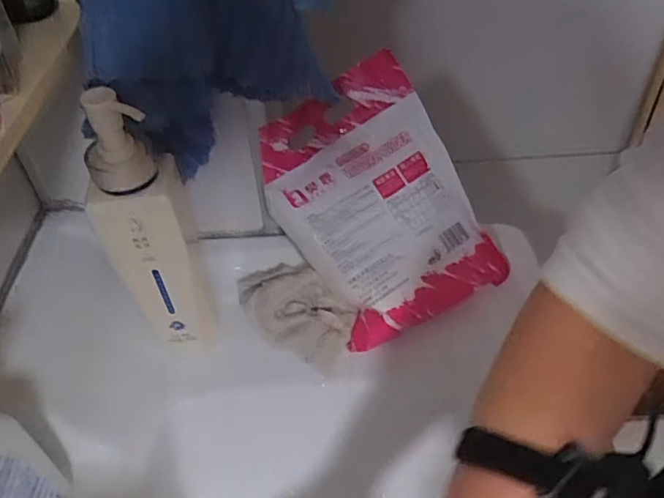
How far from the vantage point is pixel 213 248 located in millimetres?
578

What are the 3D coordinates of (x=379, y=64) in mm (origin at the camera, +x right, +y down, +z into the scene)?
(42, -163, 509)

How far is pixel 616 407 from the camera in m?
0.313

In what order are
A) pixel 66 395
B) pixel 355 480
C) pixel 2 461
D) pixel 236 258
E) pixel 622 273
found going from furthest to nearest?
pixel 236 258 → pixel 355 480 → pixel 66 395 → pixel 2 461 → pixel 622 273

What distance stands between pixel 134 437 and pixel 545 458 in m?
0.321

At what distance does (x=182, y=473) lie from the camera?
0.480m

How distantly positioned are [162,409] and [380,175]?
11.00 inches

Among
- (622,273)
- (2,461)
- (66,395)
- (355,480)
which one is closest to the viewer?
(622,273)

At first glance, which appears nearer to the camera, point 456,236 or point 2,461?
point 2,461

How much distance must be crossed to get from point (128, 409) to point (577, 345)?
1.132 feet

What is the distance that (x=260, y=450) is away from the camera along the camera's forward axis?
496 mm

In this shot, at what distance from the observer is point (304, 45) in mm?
479

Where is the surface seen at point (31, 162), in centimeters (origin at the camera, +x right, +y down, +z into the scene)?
(-27.5, -7.9, 52.7)

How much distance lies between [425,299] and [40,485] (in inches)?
12.95

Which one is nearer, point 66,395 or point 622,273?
point 622,273

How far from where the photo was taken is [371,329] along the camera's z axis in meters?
0.518

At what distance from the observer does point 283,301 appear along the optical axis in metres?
0.519

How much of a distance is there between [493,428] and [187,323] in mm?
276

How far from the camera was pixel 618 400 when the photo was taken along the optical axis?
0.312 meters

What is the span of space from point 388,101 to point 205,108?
0.175 m

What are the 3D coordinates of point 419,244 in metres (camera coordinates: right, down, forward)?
(0.081, -0.004, 0.531)

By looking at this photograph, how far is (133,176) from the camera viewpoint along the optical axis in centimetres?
38.0
